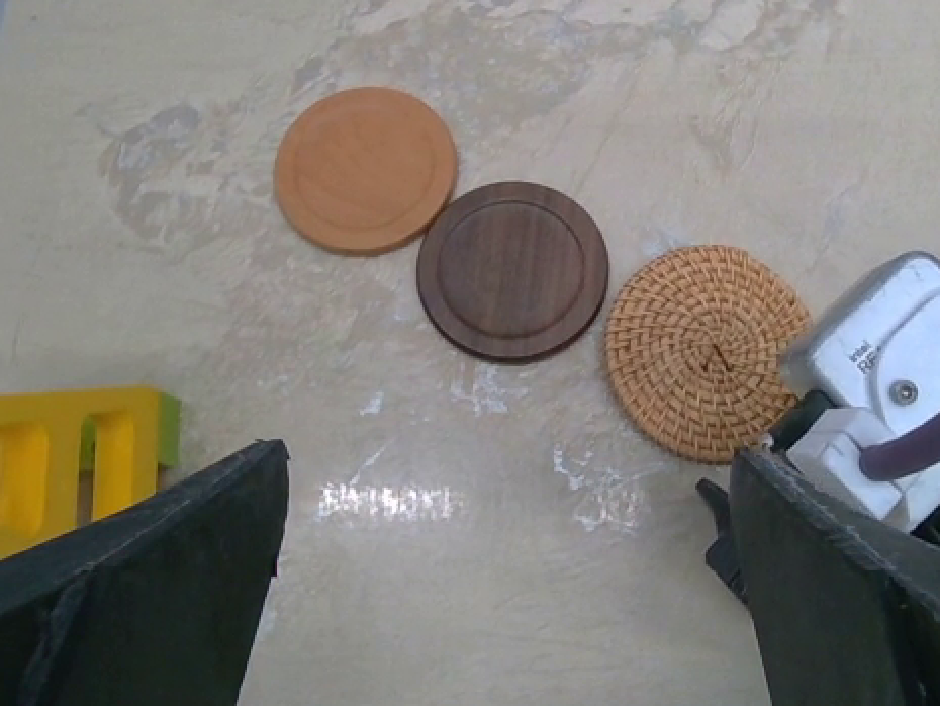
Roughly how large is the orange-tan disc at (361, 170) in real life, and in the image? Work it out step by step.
Actual span ≈ 8.8 cm
Edges: (275, 170), (455, 170)
Apparent span = 455 − 275 = 180 px
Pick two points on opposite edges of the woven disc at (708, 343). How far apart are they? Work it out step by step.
Actual span ≈ 9.8 cm
Edges: (633, 419), (778, 275)
Apparent span = √((778 − 633)² + (419 − 275)²) = 204 px
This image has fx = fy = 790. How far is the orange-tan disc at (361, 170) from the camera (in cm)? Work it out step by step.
Distance from the camera = focal length × actual span / apparent span = 790 × 8.8 / 180 = 38.6 cm
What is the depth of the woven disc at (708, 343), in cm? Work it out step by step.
Distance from the camera = focal length × actual span / apparent span = 790 × 9.8 / 204 = 38.0 cm
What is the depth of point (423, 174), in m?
0.38
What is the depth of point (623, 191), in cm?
38.7
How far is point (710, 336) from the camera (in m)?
0.36
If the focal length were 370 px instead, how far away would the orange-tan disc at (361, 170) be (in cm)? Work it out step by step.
Distance from the camera = focal length × actual span / apparent span = 370 × 8.8 / 180 = 18.1 cm
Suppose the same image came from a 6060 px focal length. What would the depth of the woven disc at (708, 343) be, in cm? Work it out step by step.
Distance from the camera = focal length × actual span / apparent span = 6060 × 9.8 / 204 = 291.1 cm
